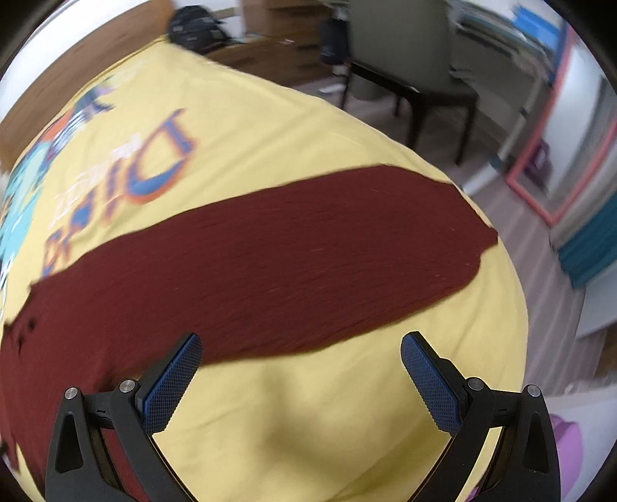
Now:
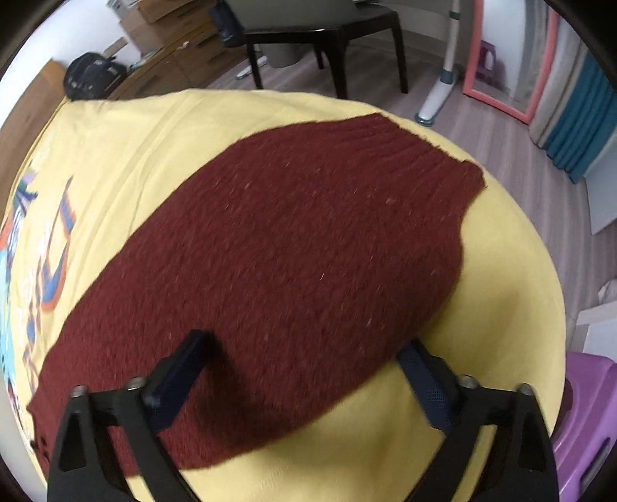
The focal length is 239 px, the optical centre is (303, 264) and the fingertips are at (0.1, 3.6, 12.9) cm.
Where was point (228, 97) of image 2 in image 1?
[360, 125]
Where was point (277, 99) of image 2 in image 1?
[393, 144]
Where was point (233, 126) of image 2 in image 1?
[372, 151]
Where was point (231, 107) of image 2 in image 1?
[367, 135]
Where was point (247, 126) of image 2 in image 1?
[381, 156]
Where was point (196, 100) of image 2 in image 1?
[336, 114]
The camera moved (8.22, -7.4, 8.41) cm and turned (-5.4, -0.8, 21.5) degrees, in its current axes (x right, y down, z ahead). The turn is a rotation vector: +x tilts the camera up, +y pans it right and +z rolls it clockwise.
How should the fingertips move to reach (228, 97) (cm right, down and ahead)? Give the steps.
In image 1: (360, 125)
Lens distortion: too large to triangulate
Estimated depth ≈ 18.9 cm
Right of the camera ≈ -7.6 cm
Down from the camera ≈ -16.9 cm
Offset = (right, down, depth) − fingertips = (-7.6, -16.9, 18.9) − (0.1, 3.6, 12.9) = (-7.7, -20.5, 6.0) cm
Is that point where the fingertips would close? no
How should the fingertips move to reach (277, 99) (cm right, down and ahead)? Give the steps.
In image 1: (393, 144)
Lens distortion: too large to triangulate
Estimated depth ≈ 18.3 cm
Right of the camera ≈ -2.5 cm
Down from the camera ≈ -15.4 cm
Offset = (right, down, depth) − fingertips = (-2.5, -15.4, 18.3) − (0.1, 3.6, 12.9) = (-2.6, -19.0, 5.4) cm
Is that point where the fingertips would close? no
